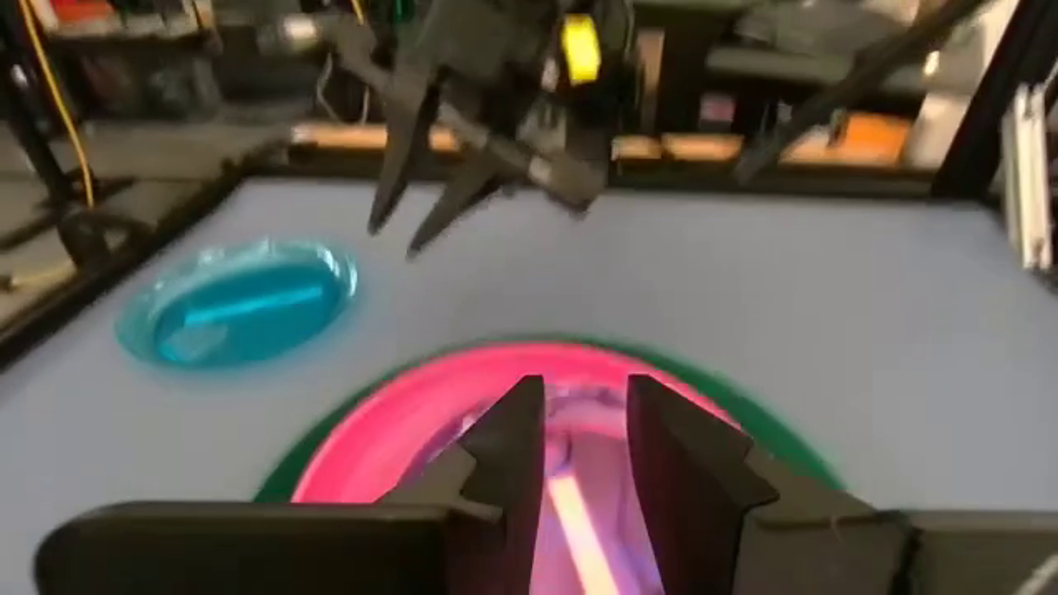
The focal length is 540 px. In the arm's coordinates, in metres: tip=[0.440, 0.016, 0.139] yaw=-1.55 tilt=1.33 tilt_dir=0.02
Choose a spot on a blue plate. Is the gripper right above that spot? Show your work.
Blue plate: pixel (248, 299)
Where the gripper would land: below the picture
Gap right in the picture ≈ -0.218 m
Gap up in the picture ≈ 0.242 m
Picture right, in the arm's axes = (cos(yaw), sin(yaw)) = (cos(-1.55), sin(-1.55)) = (0.021, -1.000)
Picture up, in the arm's axes = (-sin(yaw), cos(yaw)) = (1.000, 0.021)
Move = gap right * picture right + gap up * picture up = -0.218 * (0.021, -1.000) + 0.242 * (1.000, 0.021) = (0.237, 0.223) m
Target = tip + move = (0.440, 0.016) + (0.237, 0.223) = (0.677, 0.239) m
Distance to move = sqrt(0.237^2 + 0.223^2) = 0.325 m
Lined up (within 0.02 m)? 0.325 >= 0.02, so no
